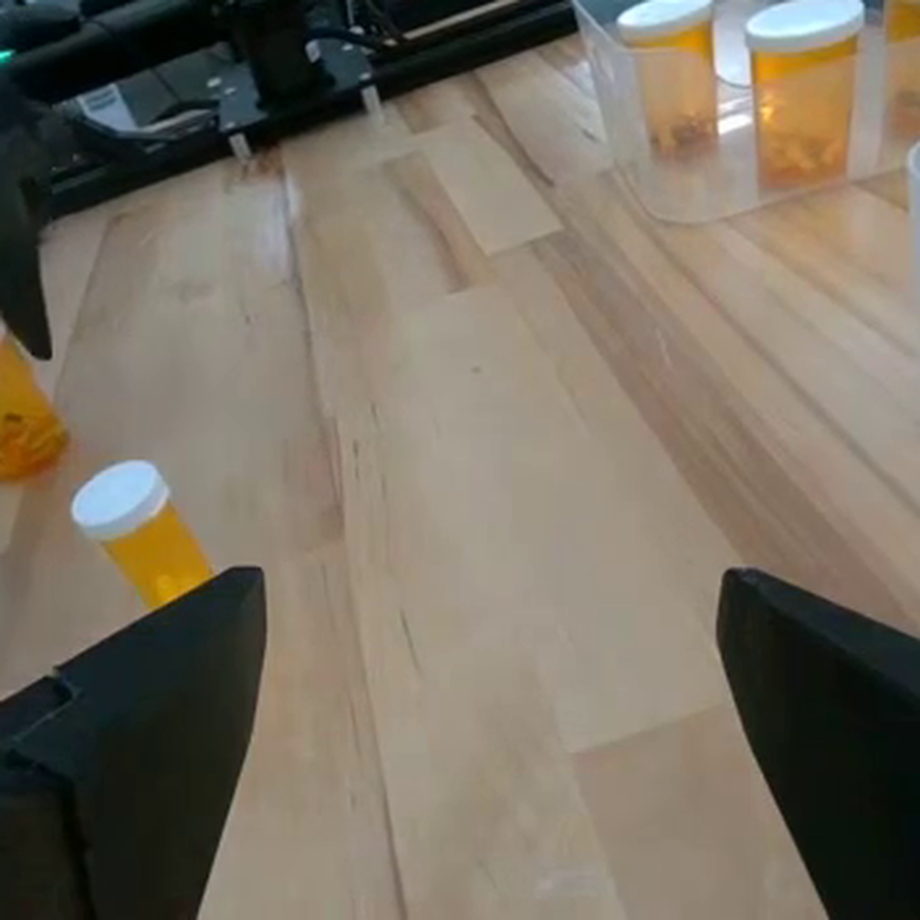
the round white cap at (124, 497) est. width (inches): 1.0
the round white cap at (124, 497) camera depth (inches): 9.4
